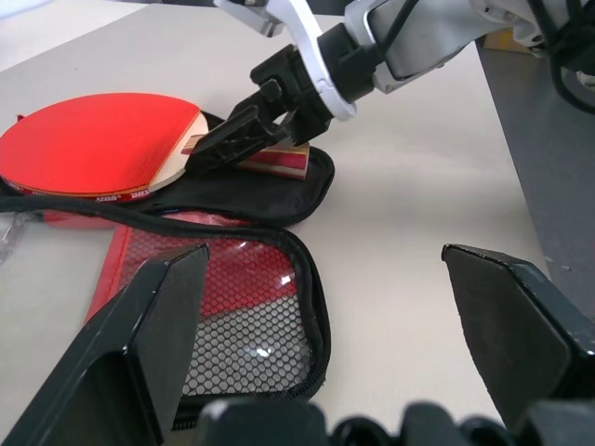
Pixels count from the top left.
**Between the case located at (x=271, y=186) and the spot at (x=324, y=75), which is at greater depth?**
case located at (x=271, y=186)

**Give me the depth of the spot at (x=521, y=362). Use cm. Just the number.**
6.9

**How far away from the viewer does the spot at (x=337, y=241) sit? Use cm. Just the number.**
25.2

**How far from the camera would you say the spot at (x=314, y=178) is? Use cm. Just the number.**
28.2

